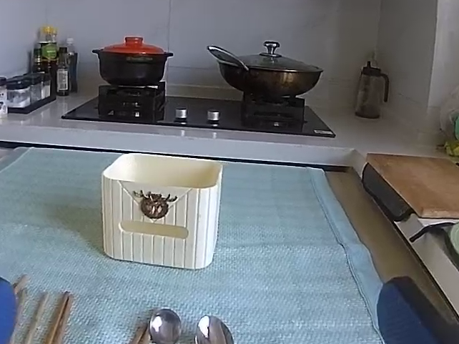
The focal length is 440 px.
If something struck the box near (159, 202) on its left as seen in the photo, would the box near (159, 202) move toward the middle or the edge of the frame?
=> the middle
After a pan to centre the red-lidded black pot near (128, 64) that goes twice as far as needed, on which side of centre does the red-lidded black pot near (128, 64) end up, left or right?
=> right
